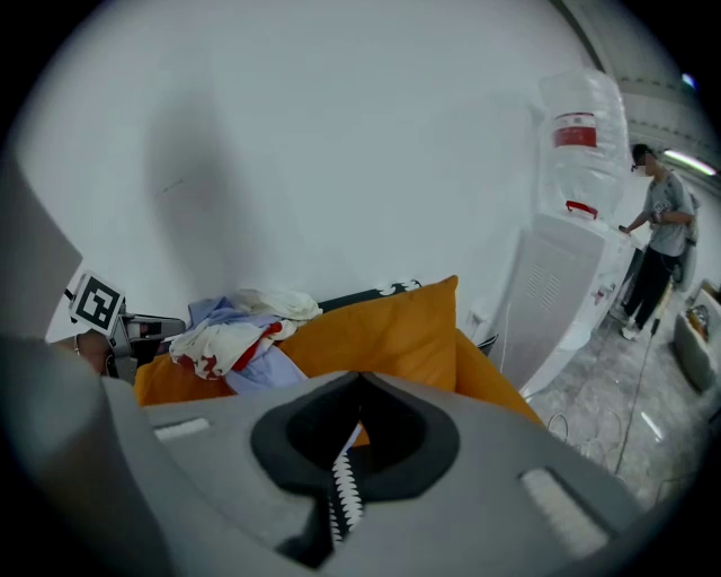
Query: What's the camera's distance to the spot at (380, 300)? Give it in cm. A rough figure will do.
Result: 32
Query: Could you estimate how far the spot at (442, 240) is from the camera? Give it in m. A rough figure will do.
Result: 0.43
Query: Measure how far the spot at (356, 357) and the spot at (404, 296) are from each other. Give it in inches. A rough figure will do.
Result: 6
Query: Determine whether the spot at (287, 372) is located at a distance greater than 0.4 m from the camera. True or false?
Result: false
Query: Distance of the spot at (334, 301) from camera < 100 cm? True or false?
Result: true
